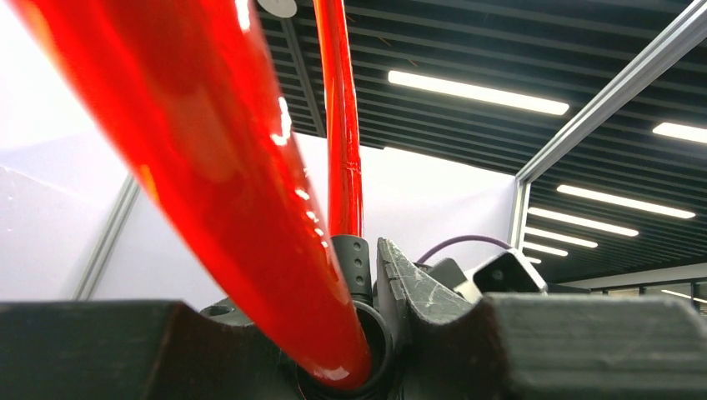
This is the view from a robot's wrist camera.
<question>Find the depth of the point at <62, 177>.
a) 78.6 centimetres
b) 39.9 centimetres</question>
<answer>a</answer>
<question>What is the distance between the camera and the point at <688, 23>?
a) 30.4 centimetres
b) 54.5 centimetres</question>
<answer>b</answer>
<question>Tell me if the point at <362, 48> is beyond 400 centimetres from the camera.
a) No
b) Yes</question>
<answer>a</answer>
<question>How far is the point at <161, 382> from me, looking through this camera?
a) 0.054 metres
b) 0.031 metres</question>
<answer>b</answer>
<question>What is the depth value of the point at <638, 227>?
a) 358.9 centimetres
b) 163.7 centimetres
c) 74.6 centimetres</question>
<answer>a</answer>
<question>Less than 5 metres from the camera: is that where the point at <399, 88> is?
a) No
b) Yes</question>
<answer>b</answer>
